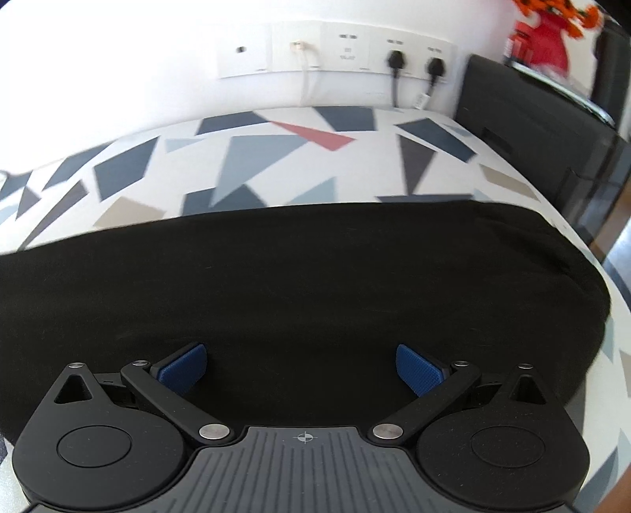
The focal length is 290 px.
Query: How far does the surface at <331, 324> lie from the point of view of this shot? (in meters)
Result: 0.162 m
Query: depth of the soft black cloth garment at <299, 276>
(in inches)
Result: 7.4 in
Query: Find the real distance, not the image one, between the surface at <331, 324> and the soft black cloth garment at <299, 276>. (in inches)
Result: 1.6 in
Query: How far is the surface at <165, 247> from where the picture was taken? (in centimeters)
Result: 20.5 cm
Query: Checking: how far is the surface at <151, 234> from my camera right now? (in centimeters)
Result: 21.5 cm
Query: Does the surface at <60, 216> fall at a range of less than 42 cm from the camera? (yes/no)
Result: Yes
